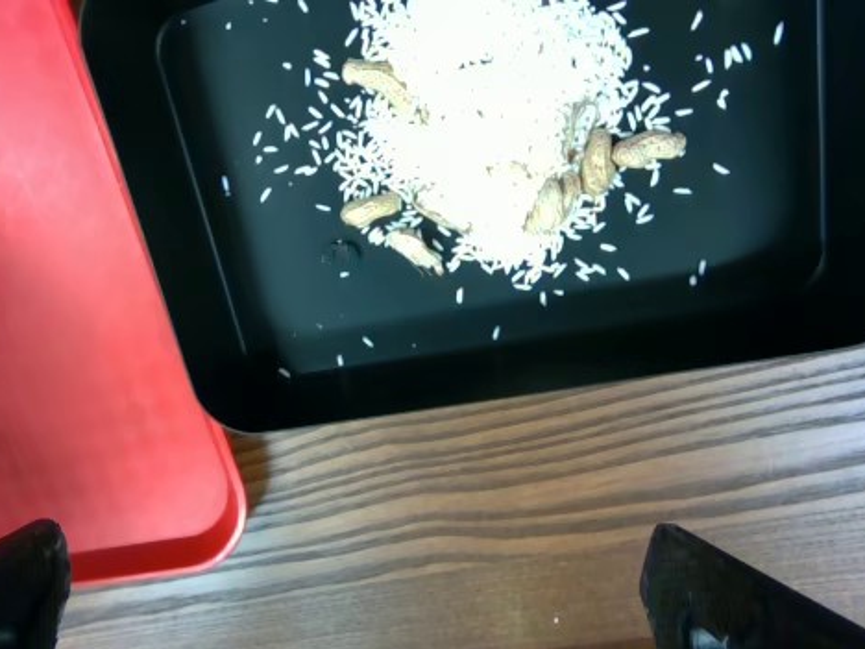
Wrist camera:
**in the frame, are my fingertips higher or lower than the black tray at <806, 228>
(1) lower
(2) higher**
1

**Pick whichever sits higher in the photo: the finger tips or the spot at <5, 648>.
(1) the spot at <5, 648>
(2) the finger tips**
2

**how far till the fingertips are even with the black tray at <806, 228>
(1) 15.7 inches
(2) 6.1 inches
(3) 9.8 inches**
2

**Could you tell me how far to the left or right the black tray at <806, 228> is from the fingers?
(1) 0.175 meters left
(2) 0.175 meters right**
2

